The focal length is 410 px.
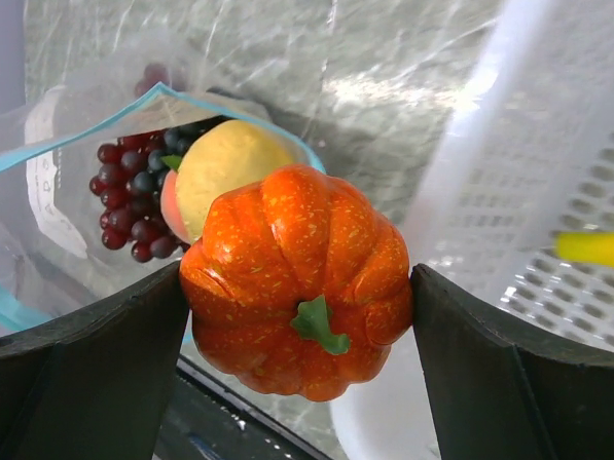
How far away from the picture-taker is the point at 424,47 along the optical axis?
0.819 ft

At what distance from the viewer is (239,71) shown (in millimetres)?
339

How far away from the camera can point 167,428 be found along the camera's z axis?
0.475m

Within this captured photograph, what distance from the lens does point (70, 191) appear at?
53.9 cm

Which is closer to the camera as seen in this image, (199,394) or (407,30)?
(407,30)

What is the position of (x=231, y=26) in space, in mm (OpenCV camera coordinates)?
(-63, -172, 337)

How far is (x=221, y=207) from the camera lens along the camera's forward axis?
0.405 feet

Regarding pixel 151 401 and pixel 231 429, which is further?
pixel 231 429

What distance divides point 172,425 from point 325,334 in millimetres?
428

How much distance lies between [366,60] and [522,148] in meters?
0.142

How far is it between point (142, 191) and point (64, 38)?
297 millimetres

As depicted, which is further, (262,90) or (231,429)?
(231,429)

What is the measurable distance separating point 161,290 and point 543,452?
0.101m

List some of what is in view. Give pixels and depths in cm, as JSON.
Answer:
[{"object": "orange toy pumpkin", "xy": [297, 280], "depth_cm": 12.0}, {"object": "yellow lemon", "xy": [228, 162], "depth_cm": 23.0}]

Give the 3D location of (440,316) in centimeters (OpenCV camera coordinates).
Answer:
(3.7, 2.4, 11.1)

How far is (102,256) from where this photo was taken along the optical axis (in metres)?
0.515

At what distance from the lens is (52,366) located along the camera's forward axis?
7.2cm

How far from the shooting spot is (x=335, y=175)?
300mm
